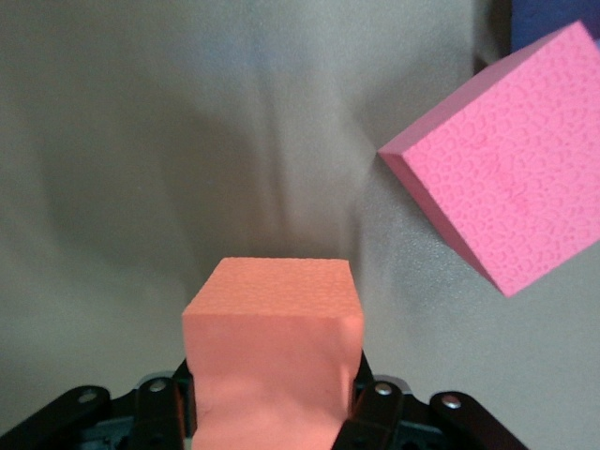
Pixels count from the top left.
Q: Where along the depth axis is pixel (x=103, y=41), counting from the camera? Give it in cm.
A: 16.2
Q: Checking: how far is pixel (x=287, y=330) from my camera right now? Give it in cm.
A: 11.2
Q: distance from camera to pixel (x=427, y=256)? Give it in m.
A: 0.174
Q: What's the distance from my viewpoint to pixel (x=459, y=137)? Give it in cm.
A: 10.7
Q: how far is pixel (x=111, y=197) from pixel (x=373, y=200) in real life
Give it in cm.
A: 12.7
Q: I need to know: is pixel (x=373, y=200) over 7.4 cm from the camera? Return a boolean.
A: True
